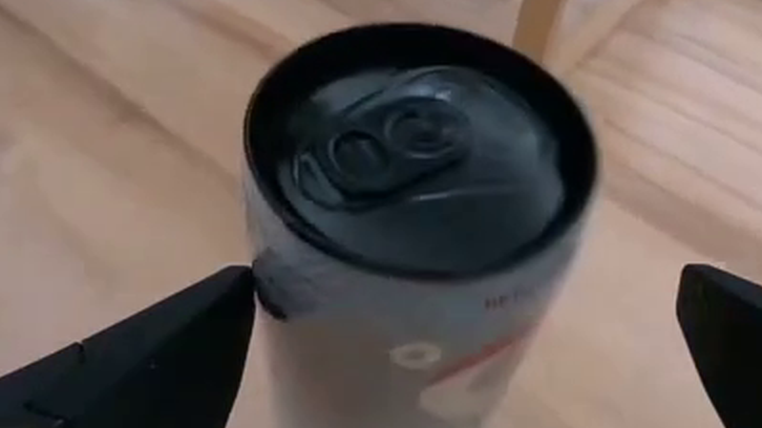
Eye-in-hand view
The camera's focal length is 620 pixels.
fingertip offset to the can at [423, 159]: Left 0.9 cm; up 2.7 cm; back 1.1 cm
